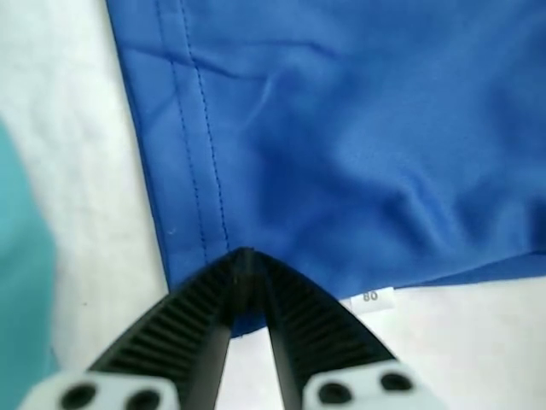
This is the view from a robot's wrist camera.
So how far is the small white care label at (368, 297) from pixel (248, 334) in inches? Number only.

1.7

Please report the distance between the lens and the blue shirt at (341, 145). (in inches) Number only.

4.5

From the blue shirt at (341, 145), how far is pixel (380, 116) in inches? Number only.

0.6

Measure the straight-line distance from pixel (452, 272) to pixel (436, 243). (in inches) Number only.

0.4

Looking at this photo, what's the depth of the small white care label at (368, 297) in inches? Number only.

4.9

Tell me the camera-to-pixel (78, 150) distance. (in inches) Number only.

5.1

